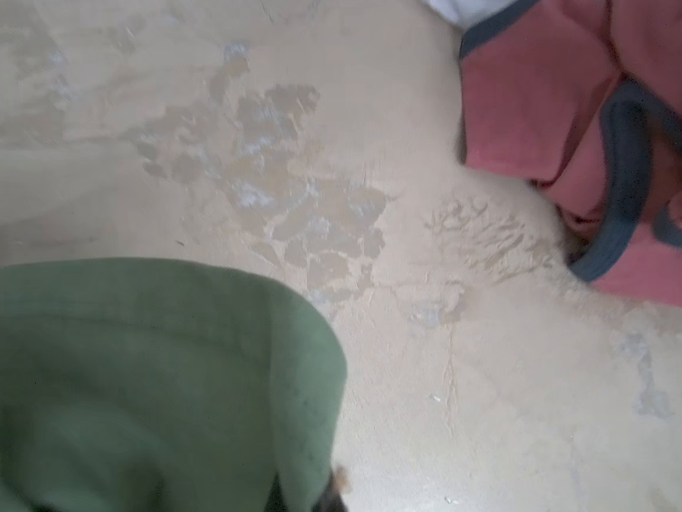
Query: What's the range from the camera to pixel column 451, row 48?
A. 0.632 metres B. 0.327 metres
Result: B
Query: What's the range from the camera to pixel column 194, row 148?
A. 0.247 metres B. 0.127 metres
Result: A
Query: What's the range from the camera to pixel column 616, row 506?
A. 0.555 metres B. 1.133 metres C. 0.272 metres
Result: C
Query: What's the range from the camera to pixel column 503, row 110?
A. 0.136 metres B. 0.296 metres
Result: B
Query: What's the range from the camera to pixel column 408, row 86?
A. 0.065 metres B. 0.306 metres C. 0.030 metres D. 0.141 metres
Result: B
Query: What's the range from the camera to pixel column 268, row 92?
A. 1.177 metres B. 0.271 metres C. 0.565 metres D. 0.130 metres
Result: B
